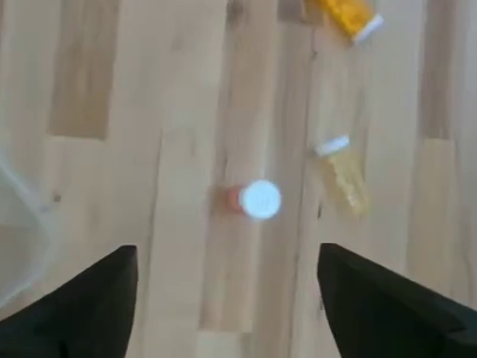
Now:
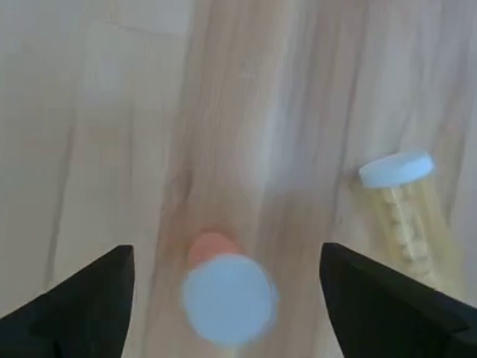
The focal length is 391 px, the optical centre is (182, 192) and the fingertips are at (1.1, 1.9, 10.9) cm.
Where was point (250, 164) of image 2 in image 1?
[257, 151]
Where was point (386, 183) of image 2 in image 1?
[328, 153]
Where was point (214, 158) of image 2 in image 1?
[238, 149]
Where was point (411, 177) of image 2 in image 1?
[339, 147]
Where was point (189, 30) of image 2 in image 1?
[220, 81]
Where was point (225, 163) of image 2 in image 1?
[243, 151]
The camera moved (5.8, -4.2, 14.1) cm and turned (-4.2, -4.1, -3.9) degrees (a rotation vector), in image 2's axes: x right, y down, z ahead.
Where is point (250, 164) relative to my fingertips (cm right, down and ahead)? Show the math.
Same point in image 1: (257, 151)
Lens distortion: small
Without the rotation = (257, 151) rotated by (4.2, 4.1, 3.9) degrees = (291, 127)
Shift in x = 291 − 250 = 41 px
Pixels from centre = 291 − 182 = 109 px
Depth = (focal length × move right − pixels from centre × move ahead) ÷ shift = (391 × 5.8 − 109 × 14.1) ÷ 41 = (2267.8 − 1536.9) ÷ 41 = 730.9 ÷ 41 = 17.8 cm
Right of the camera = (x − centre x) × depth ÷ focal length = (250 − 182) × 17.8 ÷ 391 = 3.1 cm
Down from the camera = (y − centre y) × depth ÷ focal length = (164 − 192) × 17.8 ÷ 391 = -1.3 cm
Offset = (right, down, depth) − fingertips = (3.1, -1.3, 17.8) − (1.1, 1.9, 10.9) = (2.0, -3.2, 6.9) cm
Is that point where the fingertips would close? no
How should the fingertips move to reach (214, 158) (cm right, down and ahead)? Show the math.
Same point in image 1: (238, 149)
Lens distortion: small
Without the rotation = (238, 149) rotated by (4.2, 4.1, 3.9) degrees = (272, 124)
Shift in x = 272 − 214 = 58 px
Pixels from centre = 272 − 182 = 90 px
Depth = (focal length × move right − pixels from centre × move ahead) ÷ shift = (391 × 5.8 − 90 × 14.1) ÷ 58 = (2267.8 − 1269) ÷ 58 = 998.8 ÷ 58 = 17.2 cm
Right of the camera = (x − centre x) × depth ÷ focal length = (214 − 182) × 17.2 ÷ 391 = 1.4 cm
Down from the camera = (y − centre y) × depth ÷ focal length = (158 − 192) × 17.2 ÷ 391 = -1.5 cm
Offset = (right, down, depth) − fingertips = (1.4, -1.5, 17.2) − (1.1, 1.9, 10.9) = (0.3, -3.4, 6.3) cm
Is that point where the fingertips would close? no
